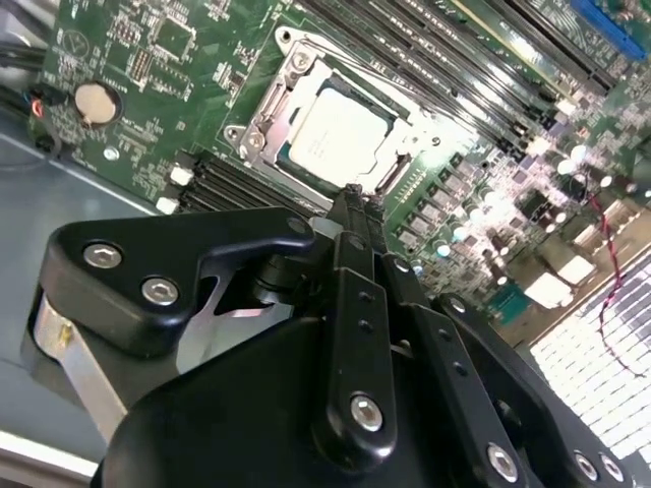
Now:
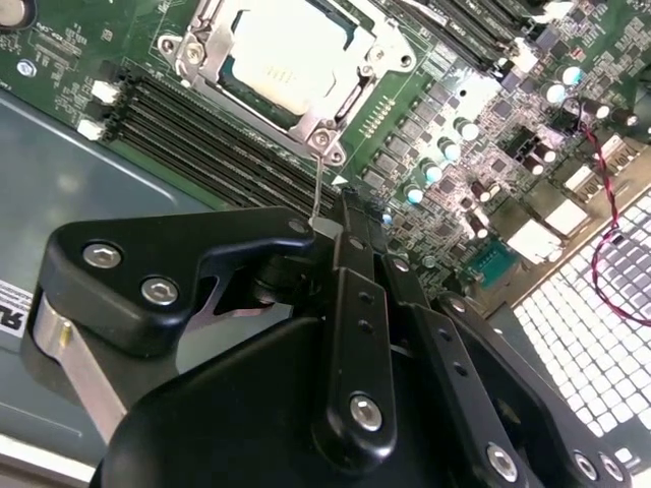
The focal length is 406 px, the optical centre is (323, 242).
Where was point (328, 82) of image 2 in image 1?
[370, 163]
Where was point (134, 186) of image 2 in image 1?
hidden
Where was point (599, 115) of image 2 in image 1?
[603, 184]
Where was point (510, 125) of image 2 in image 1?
[525, 190]
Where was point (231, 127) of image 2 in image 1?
[284, 197]
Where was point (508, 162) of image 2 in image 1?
[523, 219]
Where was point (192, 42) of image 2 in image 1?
[254, 131]
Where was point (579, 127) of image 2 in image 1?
[585, 196]
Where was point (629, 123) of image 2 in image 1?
[628, 190]
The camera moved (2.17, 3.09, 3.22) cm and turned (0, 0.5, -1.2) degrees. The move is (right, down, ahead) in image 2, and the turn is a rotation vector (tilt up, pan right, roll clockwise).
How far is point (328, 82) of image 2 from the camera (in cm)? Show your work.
Same point in image 1: (370, 163)
Lens distortion: small
Without the rotation = (370, 163) rotated by (0, -0.5, 1.2) degrees = (368, 164)
Shift in y = 164 - 82 = 82 px
Pixels from centre = 164 - 242 = -78 px
Depth = (focal length * move down - pixels from centre * move ahead) / shift = (406 * 3.09 - (-78) * 3.22) / 82 = (1254.54 - (-251.16)) / 82 = 1505.7 / 82 = 18.4 cm
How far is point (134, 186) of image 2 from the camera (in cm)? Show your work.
Same point in image 1: hidden, so can't triangulate
Depth by eye ≈ 20.5 cm
